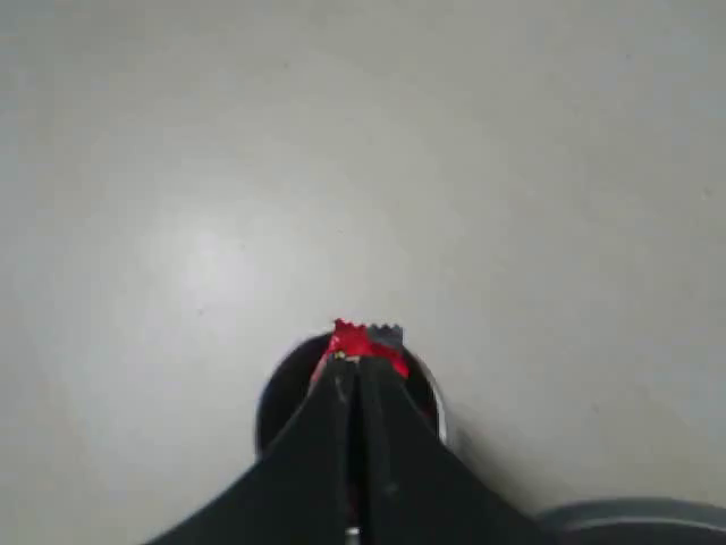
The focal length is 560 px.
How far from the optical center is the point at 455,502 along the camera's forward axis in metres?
0.07

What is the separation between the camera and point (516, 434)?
0.818ft

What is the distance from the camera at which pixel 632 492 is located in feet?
0.76

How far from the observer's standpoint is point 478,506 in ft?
0.22

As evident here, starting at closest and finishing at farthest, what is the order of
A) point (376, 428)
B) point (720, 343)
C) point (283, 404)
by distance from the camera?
point (376, 428) → point (283, 404) → point (720, 343)

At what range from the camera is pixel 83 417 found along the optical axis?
29.0 centimetres

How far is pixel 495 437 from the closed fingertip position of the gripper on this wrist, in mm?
152

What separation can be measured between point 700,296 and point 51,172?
38.9 centimetres

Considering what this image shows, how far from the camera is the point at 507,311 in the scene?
27.6cm

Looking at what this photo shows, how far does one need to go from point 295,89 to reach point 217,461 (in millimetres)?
233

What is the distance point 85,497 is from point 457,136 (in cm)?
27.1

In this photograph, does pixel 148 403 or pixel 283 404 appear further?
pixel 148 403

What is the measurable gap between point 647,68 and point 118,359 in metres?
0.34

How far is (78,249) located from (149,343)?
0.281 feet

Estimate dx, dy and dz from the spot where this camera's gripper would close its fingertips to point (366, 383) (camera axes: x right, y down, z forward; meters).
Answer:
(0.002, -0.007, -0.018)

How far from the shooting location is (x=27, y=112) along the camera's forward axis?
0.41 metres

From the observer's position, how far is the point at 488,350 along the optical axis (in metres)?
0.27

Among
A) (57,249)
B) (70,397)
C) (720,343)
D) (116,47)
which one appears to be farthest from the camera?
(116,47)

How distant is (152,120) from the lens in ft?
1.25

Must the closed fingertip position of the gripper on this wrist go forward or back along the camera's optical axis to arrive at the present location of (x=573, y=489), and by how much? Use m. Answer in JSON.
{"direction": "forward", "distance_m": 0.115}

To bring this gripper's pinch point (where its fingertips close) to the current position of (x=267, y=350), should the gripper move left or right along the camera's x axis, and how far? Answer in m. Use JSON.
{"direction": "left", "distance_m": 0.048}

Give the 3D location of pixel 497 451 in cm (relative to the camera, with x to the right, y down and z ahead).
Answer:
(6.0, 8.9, 24.7)

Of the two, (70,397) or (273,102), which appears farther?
(273,102)

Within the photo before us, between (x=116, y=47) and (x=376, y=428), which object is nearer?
(x=376, y=428)

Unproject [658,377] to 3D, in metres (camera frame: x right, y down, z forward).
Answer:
(0.132, 0.057, 0.250)

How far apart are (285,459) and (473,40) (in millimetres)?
339

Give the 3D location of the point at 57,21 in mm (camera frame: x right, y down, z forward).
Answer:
(-244, -183, 453)
